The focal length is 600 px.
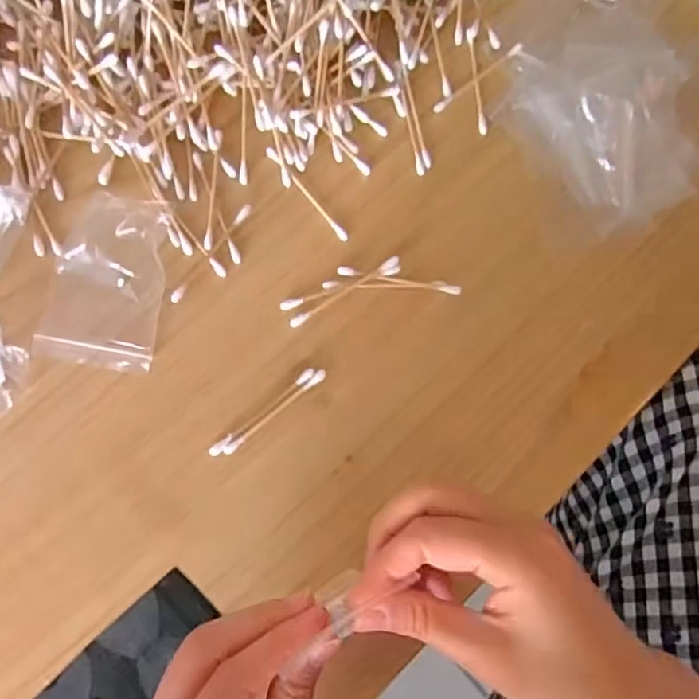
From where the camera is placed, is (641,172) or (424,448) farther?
(641,172)

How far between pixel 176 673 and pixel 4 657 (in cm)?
13.7

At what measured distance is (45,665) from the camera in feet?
0.980

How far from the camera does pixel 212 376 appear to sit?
33.3 centimetres

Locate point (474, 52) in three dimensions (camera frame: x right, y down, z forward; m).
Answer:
(0.078, -0.185, 0.394)

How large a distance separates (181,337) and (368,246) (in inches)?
4.71

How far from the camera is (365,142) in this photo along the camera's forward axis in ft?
1.224

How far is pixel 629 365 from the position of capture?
36.0 cm

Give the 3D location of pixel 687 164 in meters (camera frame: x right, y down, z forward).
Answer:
(0.209, -0.113, 0.387)

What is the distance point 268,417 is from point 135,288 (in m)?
0.104

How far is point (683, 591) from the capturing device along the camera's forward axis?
33.3cm

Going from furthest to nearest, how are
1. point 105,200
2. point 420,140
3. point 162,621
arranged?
1. point 420,140
2. point 105,200
3. point 162,621

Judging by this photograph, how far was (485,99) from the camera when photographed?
38.7 cm

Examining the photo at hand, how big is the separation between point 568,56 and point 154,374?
0.315m

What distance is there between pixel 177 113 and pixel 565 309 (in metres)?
0.251

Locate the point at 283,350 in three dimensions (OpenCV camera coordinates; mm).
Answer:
(-38, 1, 341)

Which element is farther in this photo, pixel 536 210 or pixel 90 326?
pixel 536 210

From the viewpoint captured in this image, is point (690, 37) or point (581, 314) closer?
point (581, 314)

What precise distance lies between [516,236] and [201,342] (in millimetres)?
195

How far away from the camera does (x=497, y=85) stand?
1.273 feet

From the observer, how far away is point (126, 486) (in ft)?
1.045

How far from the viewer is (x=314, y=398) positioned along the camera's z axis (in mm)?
337

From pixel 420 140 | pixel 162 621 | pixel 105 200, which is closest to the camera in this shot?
pixel 162 621
